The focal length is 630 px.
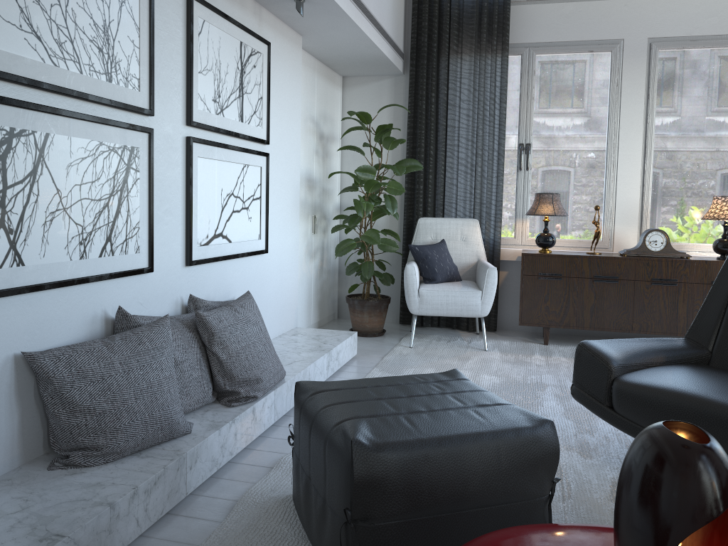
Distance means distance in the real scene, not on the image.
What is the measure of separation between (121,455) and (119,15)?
1.39m

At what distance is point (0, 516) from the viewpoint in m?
1.47

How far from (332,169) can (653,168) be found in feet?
7.48

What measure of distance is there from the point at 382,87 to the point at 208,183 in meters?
2.46

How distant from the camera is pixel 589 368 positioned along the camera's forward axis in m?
2.12

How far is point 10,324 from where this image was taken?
5.58ft

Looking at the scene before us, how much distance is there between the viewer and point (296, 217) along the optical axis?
376 centimetres

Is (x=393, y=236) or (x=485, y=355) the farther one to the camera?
(x=393, y=236)

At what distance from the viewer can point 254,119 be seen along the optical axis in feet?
10.2

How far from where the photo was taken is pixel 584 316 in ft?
13.3

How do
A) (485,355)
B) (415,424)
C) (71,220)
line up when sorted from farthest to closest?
(485,355), (71,220), (415,424)

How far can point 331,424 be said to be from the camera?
156cm

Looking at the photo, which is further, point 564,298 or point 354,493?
point 564,298

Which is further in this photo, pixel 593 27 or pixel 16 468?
pixel 593 27

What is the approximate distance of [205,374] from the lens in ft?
7.55

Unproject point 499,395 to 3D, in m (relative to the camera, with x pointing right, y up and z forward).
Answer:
(0.65, -0.71, 3.01)

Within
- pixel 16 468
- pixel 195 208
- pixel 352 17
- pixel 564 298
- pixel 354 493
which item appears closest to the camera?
pixel 354 493

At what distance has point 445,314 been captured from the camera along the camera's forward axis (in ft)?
13.1

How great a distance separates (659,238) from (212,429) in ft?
10.3

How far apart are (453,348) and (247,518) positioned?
2391mm

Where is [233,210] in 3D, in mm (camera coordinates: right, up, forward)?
(-604, 171, 2917)

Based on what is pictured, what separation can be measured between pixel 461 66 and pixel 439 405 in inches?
132

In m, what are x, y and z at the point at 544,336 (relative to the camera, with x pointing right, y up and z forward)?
(1.19, -0.59, 4.16)
